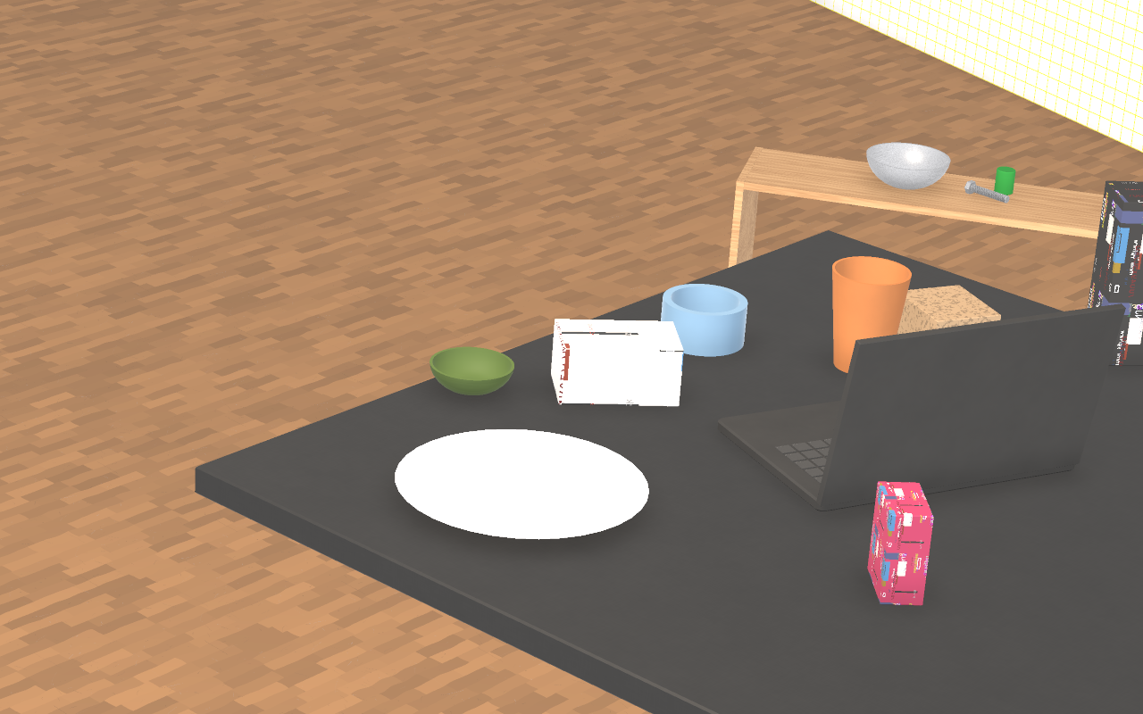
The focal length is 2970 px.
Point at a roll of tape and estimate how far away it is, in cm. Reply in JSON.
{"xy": [706, 318], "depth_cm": 320.4}
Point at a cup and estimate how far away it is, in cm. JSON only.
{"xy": [865, 302], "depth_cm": 315.7}
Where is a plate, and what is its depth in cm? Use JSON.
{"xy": [521, 484], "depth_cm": 288.3}
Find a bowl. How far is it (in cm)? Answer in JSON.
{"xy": [471, 369], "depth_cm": 312.4}
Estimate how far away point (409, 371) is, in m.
5.381
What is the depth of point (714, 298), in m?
3.283
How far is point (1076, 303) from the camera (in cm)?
592.6
